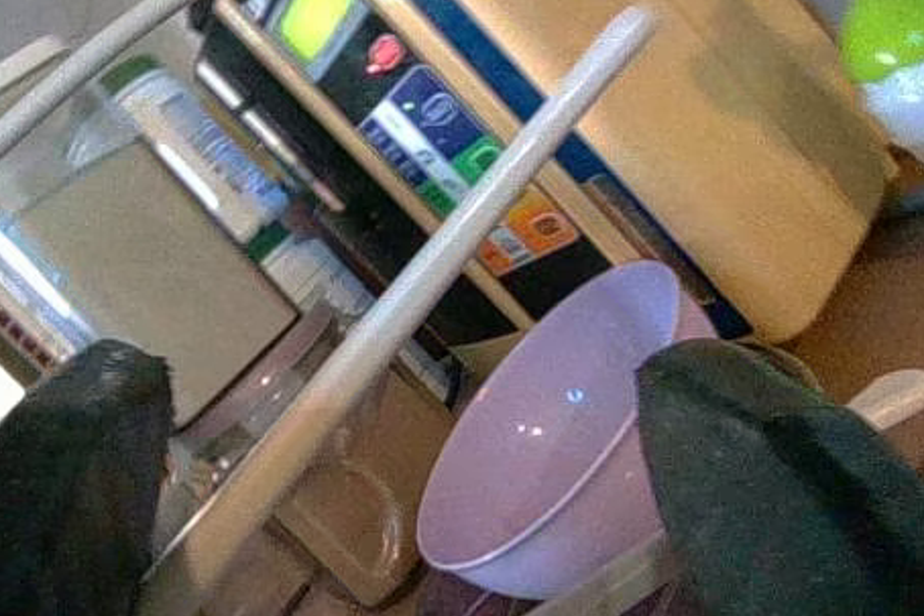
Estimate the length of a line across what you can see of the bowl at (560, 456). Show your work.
Actual span: about 13.7 cm
Edge pixels: (514, 596), (625, 264)
Span in pixels = sqrt((625 - 514)^2 + (596 - 264)^2) = 350 px
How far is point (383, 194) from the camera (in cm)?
44.0
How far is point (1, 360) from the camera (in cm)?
87.1
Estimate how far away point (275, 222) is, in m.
0.61
